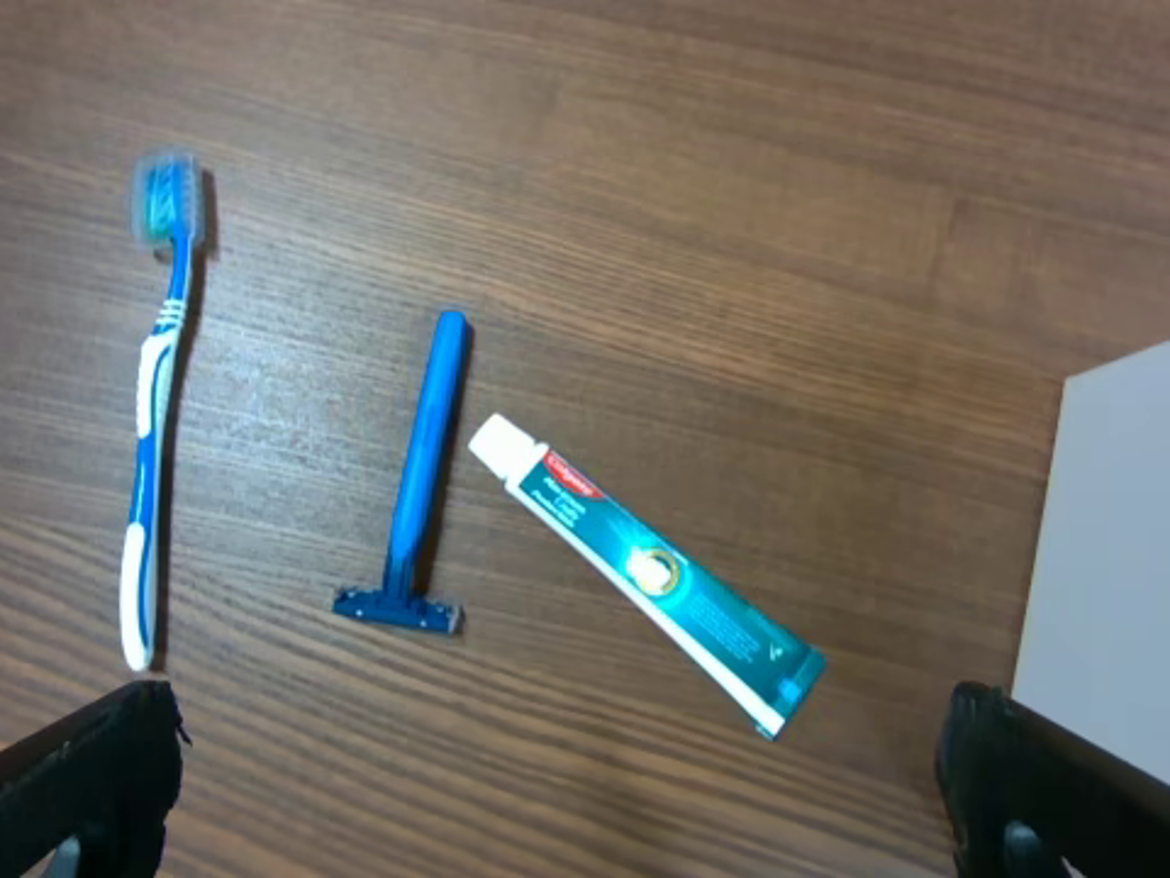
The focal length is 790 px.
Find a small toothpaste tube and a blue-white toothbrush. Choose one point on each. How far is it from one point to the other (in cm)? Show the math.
Small toothpaste tube: at (754, 657), depth ~ 26.9 cm
Blue-white toothbrush: at (169, 220), depth ~ 29.1 cm
Gap in the image plane ~ 26.1 cm
Depth gap = 29.1 - 26.9 = 2.2 cm
Straight-line distance = sqrt(gap in the image plane**2 + depth gap**2) = sqrt(26.1**2 + 2.2**2) = 26.2 cm
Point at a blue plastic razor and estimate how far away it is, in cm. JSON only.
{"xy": [393, 606], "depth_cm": 26.8}
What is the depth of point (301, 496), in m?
0.28
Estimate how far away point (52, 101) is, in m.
0.31
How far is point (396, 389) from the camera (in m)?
0.29
